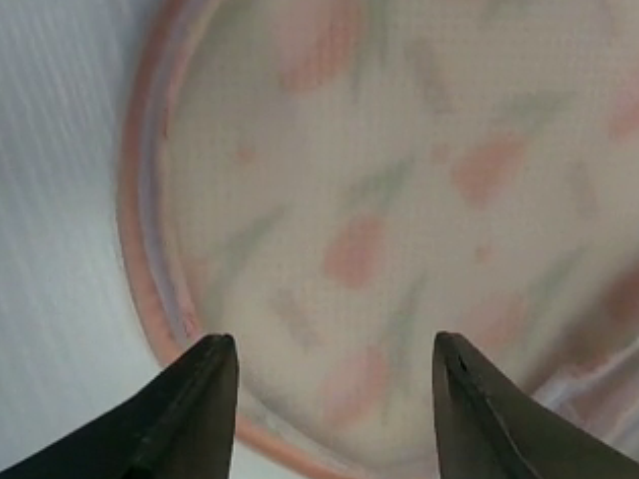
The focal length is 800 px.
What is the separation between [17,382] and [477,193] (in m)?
0.133

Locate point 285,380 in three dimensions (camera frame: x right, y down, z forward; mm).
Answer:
(-10, 40, 227)

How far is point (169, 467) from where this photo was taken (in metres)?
0.093

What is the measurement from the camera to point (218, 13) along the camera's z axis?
0.180 metres

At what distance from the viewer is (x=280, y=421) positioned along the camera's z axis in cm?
23.1

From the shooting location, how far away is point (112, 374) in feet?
0.677

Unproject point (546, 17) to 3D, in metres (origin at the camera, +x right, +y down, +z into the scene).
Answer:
(0.060, -0.059, 0.209)

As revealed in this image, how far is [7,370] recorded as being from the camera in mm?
196

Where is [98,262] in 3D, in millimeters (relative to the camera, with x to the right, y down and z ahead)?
(-54, 6, 193)

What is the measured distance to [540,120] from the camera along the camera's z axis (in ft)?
0.727

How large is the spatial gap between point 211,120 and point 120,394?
0.253 feet

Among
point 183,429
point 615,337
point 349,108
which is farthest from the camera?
point 615,337

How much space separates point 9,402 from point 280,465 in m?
0.082

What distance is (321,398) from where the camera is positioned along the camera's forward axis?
233 millimetres

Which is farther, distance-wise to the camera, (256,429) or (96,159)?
(256,429)

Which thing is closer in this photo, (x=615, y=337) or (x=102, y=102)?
(x=102, y=102)

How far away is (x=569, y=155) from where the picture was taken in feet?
0.752

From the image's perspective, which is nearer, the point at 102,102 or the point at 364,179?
the point at 102,102

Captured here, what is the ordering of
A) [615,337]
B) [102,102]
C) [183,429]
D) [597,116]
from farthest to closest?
[615,337] > [597,116] > [102,102] > [183,429]

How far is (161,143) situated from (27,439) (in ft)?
0.282

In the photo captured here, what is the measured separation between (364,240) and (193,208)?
49mm

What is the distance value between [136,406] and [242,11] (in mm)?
107

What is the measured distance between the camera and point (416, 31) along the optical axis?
198 millimetres
